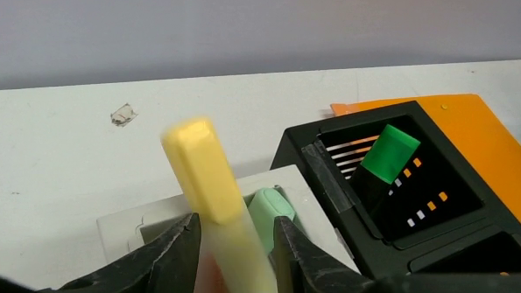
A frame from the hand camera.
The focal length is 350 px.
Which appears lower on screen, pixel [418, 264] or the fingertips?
pixel [418, 264]
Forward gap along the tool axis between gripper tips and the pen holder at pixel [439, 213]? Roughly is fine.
5 centimeters
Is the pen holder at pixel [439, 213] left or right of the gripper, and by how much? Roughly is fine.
right: 13 centimeters
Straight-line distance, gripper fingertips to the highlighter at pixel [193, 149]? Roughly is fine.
4 centimeters
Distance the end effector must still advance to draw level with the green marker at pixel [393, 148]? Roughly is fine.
8 centimeters
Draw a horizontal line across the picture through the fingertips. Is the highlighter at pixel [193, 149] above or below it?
above
